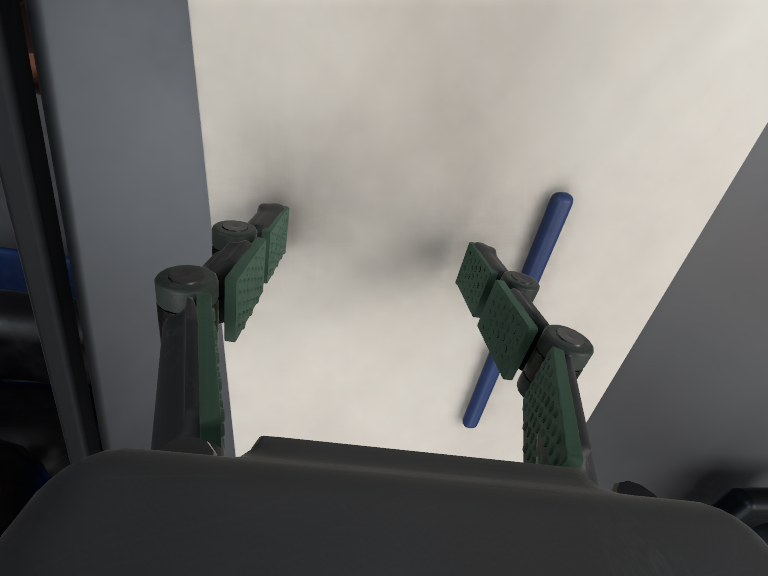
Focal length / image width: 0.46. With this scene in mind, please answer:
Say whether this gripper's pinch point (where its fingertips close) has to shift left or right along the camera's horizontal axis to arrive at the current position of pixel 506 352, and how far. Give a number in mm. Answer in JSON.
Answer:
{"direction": "right", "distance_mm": 47}

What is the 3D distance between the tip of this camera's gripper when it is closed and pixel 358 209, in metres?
0.03

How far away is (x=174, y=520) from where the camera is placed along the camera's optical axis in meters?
0.04

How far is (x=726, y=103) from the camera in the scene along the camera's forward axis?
18.2 centimetres

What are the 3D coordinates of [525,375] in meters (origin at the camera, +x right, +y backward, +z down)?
(0.049, -0.128, 0.031)

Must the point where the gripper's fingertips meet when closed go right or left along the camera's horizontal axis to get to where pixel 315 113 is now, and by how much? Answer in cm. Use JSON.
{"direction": "left", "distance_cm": 2.7}

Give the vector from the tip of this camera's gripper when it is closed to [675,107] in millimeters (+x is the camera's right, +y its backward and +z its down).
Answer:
(146, -10, -76)

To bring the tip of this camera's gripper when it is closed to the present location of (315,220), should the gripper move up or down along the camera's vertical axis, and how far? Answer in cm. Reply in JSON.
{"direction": "up", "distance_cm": 2.1}

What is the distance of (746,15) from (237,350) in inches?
11.84

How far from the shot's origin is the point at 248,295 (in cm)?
12.3

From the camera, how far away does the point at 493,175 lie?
0.606ft

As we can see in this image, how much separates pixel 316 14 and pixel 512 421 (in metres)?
0.29

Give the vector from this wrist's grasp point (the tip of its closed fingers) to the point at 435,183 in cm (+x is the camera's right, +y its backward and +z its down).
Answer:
(2.8, -1.3, -4.0)

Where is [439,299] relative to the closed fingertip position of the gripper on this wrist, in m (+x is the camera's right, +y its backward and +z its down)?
(0.036, -0.050, 0.019)

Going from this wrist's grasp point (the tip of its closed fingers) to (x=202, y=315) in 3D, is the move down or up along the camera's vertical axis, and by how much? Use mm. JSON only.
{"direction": "down", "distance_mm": 19}

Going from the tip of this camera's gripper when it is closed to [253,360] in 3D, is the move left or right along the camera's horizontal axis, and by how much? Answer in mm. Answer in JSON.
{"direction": "left", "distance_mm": 77}

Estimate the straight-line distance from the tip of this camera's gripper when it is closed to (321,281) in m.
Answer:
0.05

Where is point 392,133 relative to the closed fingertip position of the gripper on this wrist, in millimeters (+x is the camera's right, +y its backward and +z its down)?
(6, 2, -58)

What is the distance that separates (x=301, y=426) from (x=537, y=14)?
267 millimetres

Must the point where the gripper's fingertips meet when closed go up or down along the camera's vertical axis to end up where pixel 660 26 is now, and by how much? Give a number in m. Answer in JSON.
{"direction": "up", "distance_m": 0.102}
